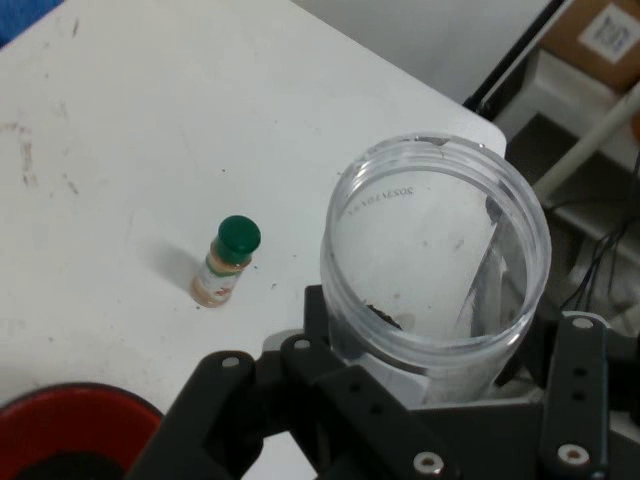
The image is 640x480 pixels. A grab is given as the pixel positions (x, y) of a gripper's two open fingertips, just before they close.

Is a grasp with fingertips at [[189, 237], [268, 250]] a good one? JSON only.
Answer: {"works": true}

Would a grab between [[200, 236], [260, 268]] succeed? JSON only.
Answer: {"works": true}

